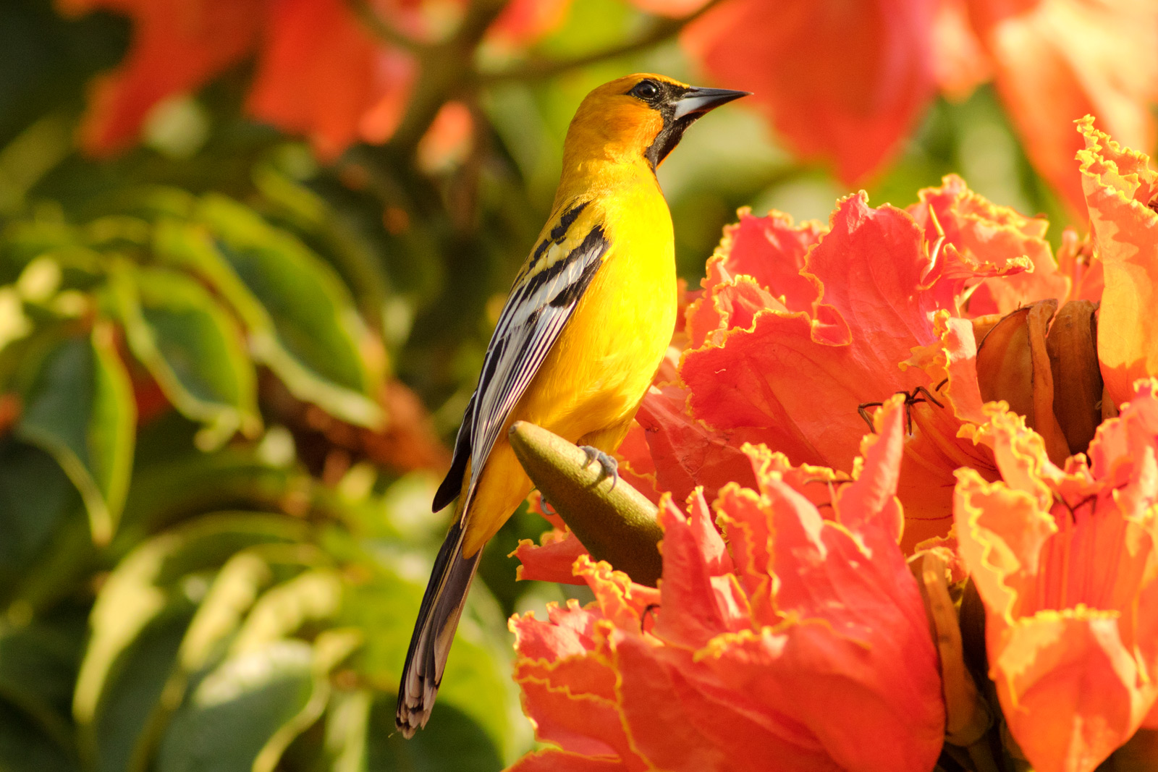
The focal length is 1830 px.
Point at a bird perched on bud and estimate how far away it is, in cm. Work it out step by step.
Position in the image: (567, 338)
Edges: (401, 727), (669, 79)
Apparent size = √((669 − 401)² + (727 − 79)²) = 701 px
Real size ≈ 20.2 cm
Depth = focal length × real size / apparent size = 1830 × 20.2 / 701 = 52.7 cm
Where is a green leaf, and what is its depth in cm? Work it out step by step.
Position in the image: (156, 592)
Edges: (73, 700), (247, 513)
Apparent size = √((247 − 73)² + (700 − 513)²) = 255 px
Real size ≈ 8.5 cm
Depth = focal length × real size / apparent size = 1830 × 8.5 / 255 = 61.0 cm
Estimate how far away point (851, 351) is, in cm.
38.4
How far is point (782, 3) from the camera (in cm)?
67.4
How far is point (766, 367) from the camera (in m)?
0.386
